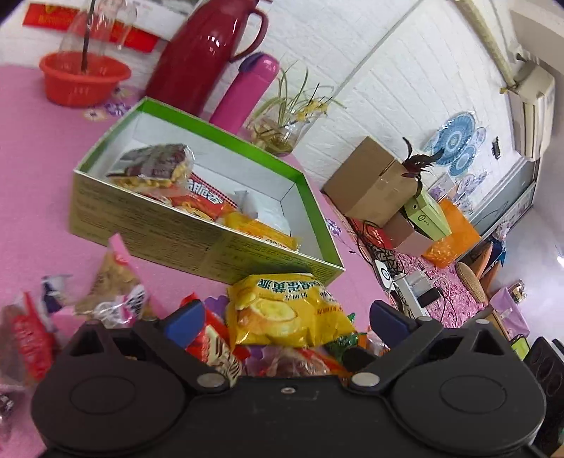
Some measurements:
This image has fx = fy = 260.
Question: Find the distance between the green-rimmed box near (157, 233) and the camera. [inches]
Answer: 7.7in.

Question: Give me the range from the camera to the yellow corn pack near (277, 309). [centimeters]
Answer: 20.6cm.

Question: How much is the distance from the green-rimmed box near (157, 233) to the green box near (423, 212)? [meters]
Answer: 0.947m.

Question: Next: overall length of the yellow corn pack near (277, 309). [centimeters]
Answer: 9.7cm.

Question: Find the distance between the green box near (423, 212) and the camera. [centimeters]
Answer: 90.2cm.

